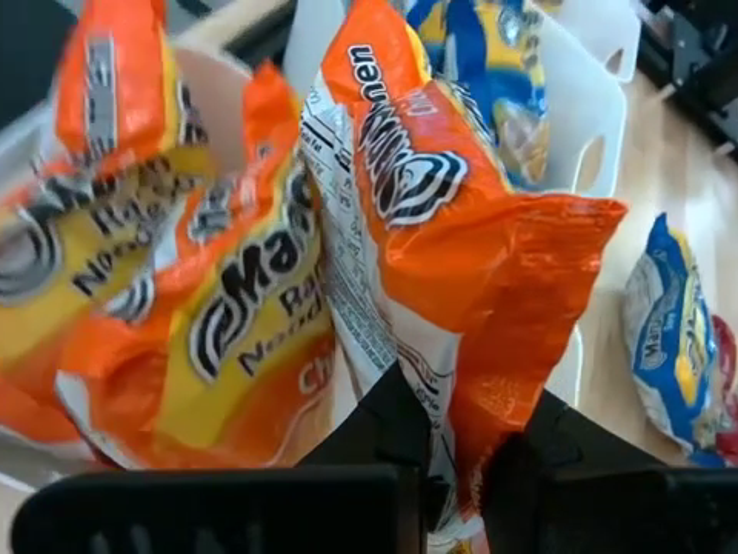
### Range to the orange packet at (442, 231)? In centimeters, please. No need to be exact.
The orange packet at (442, 231) sits about 7 cm away.

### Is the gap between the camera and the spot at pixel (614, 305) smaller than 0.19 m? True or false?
False.

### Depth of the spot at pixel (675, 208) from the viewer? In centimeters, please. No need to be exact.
The spot at pixel (675, 208) sits about 49 cm away.

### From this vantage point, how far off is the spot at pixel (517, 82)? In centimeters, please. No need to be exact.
Looks like 26 cm.

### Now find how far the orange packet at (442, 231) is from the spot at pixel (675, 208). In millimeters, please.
524 mm or so.

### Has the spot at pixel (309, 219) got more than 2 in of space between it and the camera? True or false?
True.

